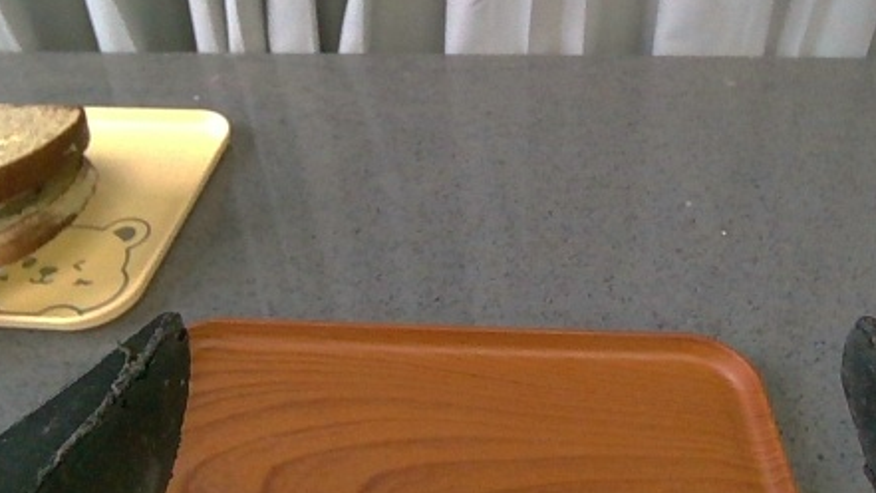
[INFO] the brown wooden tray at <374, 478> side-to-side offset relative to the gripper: 0.04 meters to the left
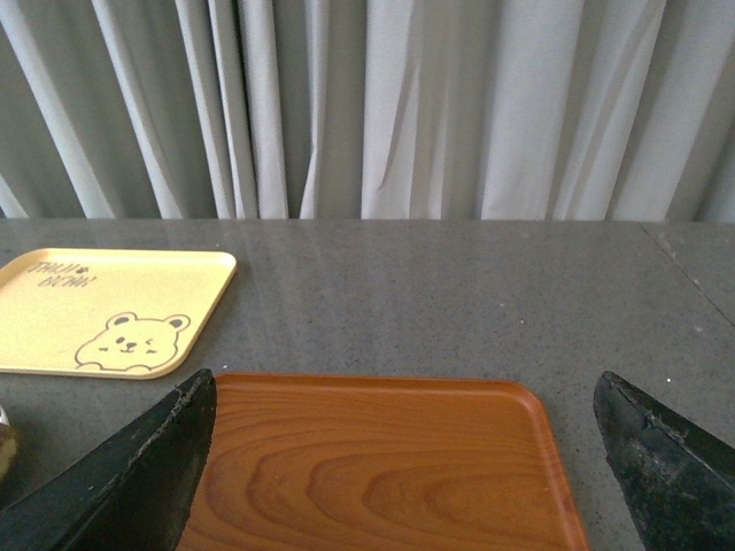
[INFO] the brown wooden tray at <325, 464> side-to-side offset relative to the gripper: 0.04 meters to the left
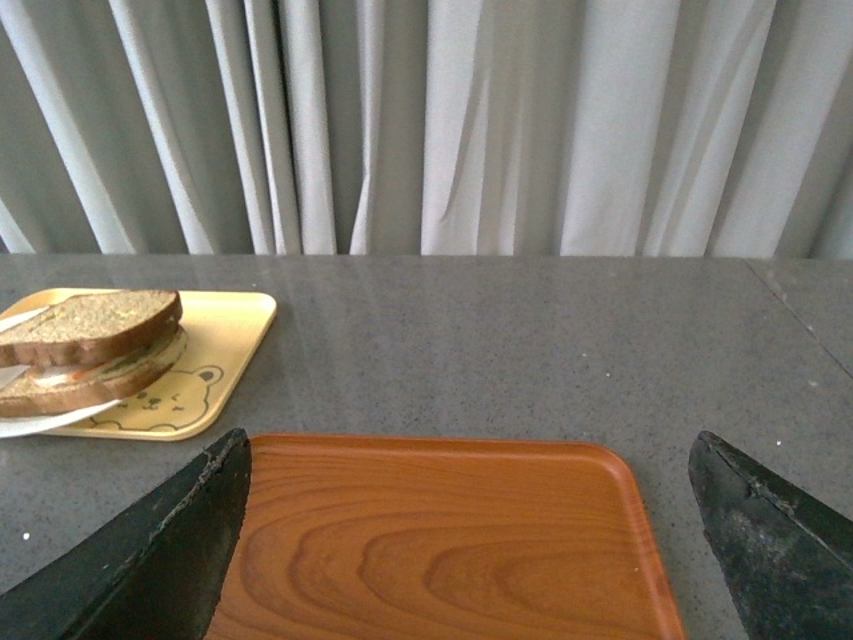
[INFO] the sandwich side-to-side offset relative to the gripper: 0.28 meters to the left
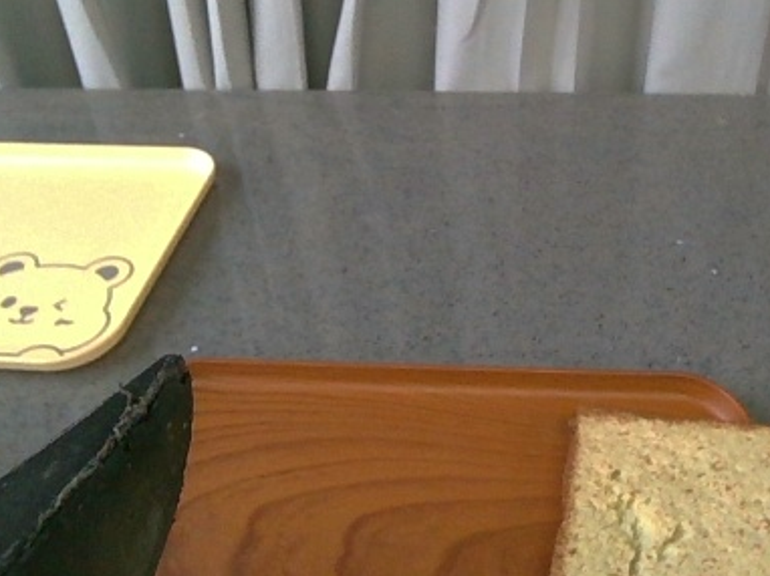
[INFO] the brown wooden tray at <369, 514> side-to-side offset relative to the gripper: 0.05 meters to the left
